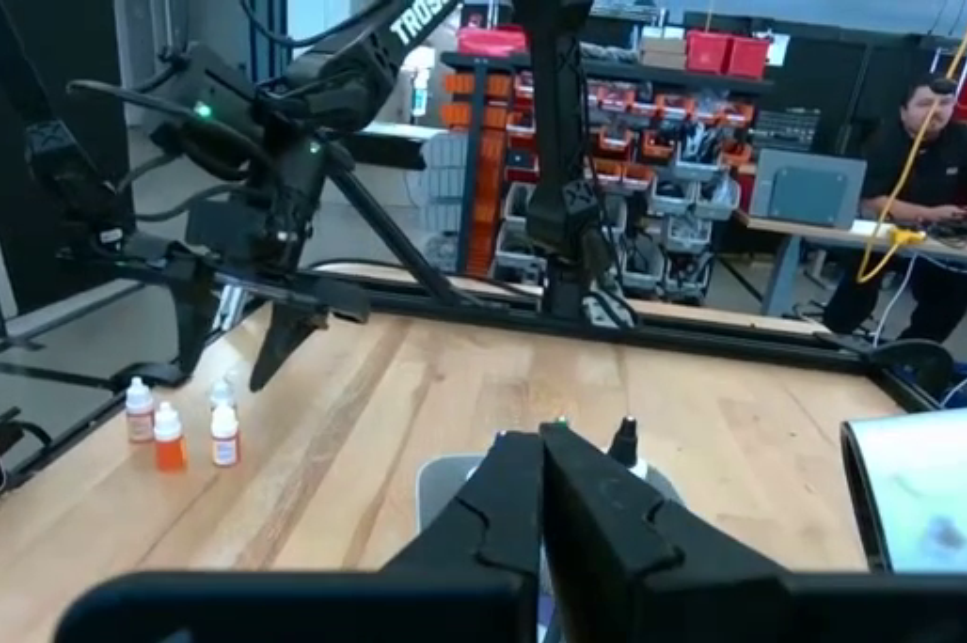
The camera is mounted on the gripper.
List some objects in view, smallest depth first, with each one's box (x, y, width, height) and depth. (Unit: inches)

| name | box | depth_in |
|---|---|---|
| small dropper bottle | [154, 402, 34, 70] | 16.4 |
| small dropper bottle | [124, 376, 30, 68] | 17.4 |
| red plastic bin | [726, 36, 43, 43] | 80.1 |
| red plastic bin | [687, 32, 45, 41] | 80.2 |
| cardboard box | [640, 36, 47, 19] | 80.6 |
| cardboard box | [642, 53, 45, 17] | 81.1 |
| gray computer monitor | [749, 149, 118, 80] | 82.2 |
| orange storage bin | [657, 94, 35, 26] | 82.4 |
| orange storage bin | [642, 130, 33, 34] | 84.9 |
| orange storage bin | [596, 126, 40, 28] | 85.4 |
| orange storage bin | [623, 164, 32, 26] | 86.8 |
| orange storage bin | [440, 102, 68, 28] | 102.9 |

